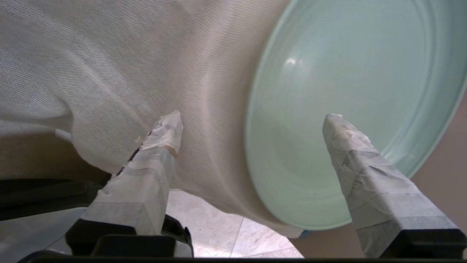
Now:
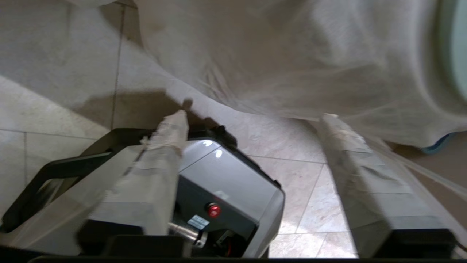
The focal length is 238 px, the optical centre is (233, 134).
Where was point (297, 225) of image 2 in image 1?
[230, 252]
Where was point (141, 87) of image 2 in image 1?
[19, 129]
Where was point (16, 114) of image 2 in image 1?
out of view
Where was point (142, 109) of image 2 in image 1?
[26, 153]
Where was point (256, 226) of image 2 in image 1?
out of view
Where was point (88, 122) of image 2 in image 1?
out of view
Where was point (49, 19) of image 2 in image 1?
out of view
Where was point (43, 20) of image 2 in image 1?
out of view
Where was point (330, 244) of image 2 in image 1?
out of view
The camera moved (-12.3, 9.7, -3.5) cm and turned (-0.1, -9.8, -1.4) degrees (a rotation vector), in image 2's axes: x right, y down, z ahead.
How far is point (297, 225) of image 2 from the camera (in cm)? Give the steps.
In image 1: (230, 252)
Lens distortion: small
With the camera's turn undone = (230, 252) rotated by (0.1, 9.8, 1.4) degrees = (268, 253)
Disparity in x = 268 − 297 = -29 px
Pixels from centre = 268 − 233 = 35 px
Depth = (focal length × move right − pixels from centre × move ahead) / disparity = (238 × (-12.3) − 35 × (-3.5)) / (-29) = (-2927.4 − (-122.5)) / (-29) = -2804.9 / (-29) = 96.7 cm
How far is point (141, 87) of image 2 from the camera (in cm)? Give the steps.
In image 1: (19, 129)
Lens distortion: small
With the camera's turn undone = (19, 129) rotated by (0.1, 9.8, 1.4) degrees = (83, 125)
Disparity in x = 83 − 141 = -58 px
Pixels from centre = 83 − 233 = -150 px
Depth = (focal length × move right − pixels from centre × move ahead) / disparity = (238 × (-12.3) − (-150) × (-3.5)) / (-58) = (-2927.4 − 525) / (-58) = -3452.4 / (-58) = 59.5 cm
